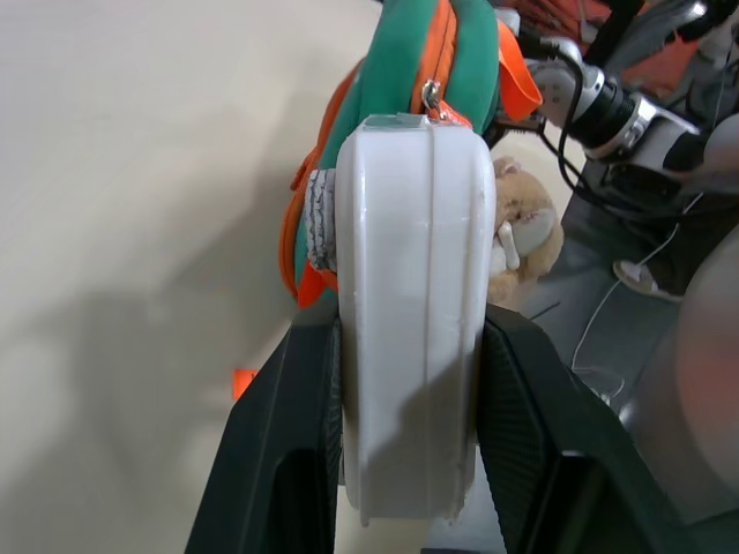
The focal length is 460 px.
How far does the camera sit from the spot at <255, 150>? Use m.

0.454 m.

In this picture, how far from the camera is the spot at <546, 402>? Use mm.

63 mm.

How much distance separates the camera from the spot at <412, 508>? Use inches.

3.6 in.

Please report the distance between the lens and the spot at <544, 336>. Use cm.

7.6 cm.

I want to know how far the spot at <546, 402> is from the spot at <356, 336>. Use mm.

33 mm.

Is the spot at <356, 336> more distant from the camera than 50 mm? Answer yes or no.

Yes.

